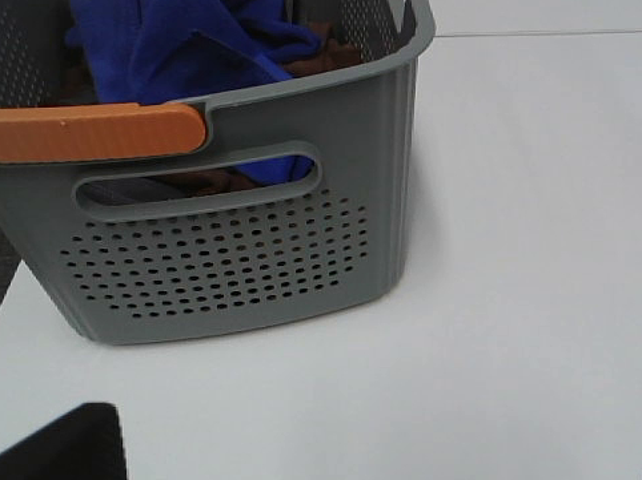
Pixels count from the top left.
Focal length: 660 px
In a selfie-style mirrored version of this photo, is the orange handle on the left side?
No
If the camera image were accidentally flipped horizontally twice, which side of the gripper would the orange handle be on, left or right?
Left
